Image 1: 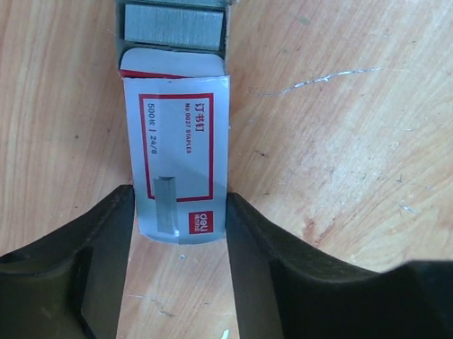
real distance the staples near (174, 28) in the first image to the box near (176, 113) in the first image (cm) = 2.9
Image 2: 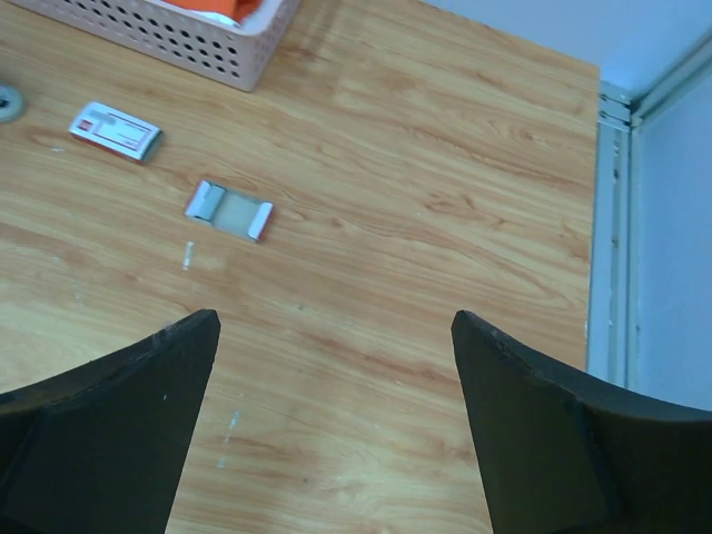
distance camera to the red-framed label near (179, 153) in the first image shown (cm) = 13.0
